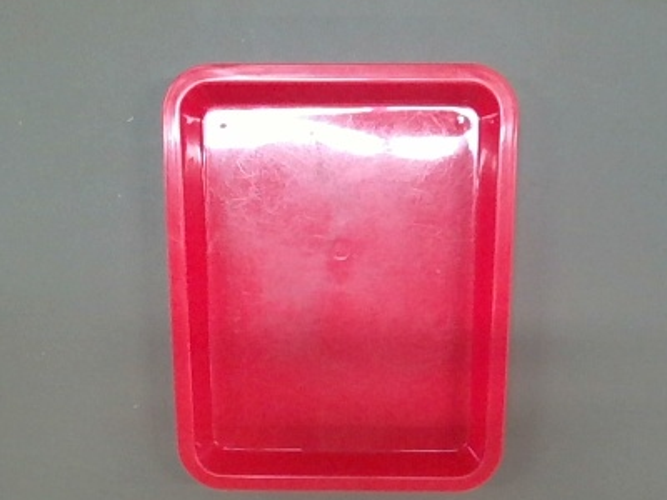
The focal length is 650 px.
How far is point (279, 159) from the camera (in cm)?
50.9
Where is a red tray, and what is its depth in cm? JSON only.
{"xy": [342, 82], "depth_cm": 47.8}
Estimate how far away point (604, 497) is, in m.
0.558
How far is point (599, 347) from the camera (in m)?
0.534
